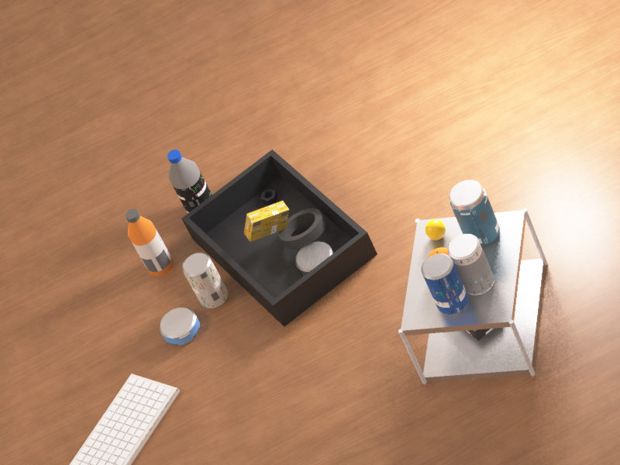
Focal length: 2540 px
straight-line distance the spot at (167, 286) to the can @ (204, 280)	0.18 metres
straight-line distance the nut @ (267, 194) to the bottle @ (148, 244)	0.31 metres
straight-line distance the spot at (328, 280) to the spot at (296, 331)	0.13 metres
straight-line distance the spot at (55, 194) to the spot at (69, 82)	0.37 metres
straight-line distance the spot at (132, 12) to the spot at (356, 250)	1.14 metres
distance camera to the can @ (204, 280)	5.49 metres
the nut @ (267, 194) observed depth	5.72 metres
